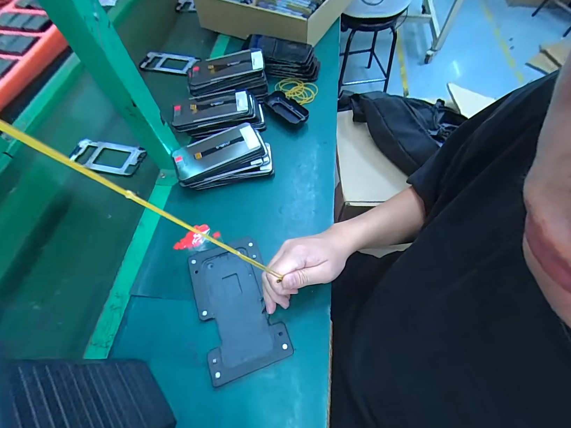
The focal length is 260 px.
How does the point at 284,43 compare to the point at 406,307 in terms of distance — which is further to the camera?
the point at 284,43

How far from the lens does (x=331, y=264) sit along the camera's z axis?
0.33 metres

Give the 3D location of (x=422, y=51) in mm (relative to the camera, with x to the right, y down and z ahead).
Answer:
(1017, -1212, 1950)

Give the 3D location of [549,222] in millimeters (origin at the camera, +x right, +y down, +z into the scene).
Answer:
(62, 2, 61)

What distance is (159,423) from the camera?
29.9 centimetres

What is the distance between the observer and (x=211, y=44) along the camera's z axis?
35.29 inches

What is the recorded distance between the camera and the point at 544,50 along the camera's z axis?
6.014 feet

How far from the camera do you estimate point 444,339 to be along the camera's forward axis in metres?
0.27

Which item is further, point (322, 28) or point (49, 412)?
point (322, 28)

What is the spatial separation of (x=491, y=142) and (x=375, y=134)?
353 millimetres

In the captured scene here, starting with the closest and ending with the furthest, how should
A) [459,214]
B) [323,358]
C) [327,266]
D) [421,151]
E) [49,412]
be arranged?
[49,412] < [459,214] < [327,266] < [323,358] < [421,151]

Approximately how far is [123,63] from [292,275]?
0.36 m

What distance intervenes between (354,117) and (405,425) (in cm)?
57.9

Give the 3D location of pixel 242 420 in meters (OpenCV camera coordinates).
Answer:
(-0.055, 0.264, 0.336)

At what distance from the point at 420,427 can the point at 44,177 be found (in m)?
0.78

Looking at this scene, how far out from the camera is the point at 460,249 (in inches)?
10.33

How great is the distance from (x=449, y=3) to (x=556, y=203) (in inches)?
94.49

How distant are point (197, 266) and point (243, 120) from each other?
0.31 meters

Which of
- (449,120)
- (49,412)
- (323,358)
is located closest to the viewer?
(49,412)

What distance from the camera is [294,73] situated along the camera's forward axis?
634mm

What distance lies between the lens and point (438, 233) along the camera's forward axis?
11.72 inches

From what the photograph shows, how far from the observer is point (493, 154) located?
249mm

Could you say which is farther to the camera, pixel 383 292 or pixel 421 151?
pixel 421 151
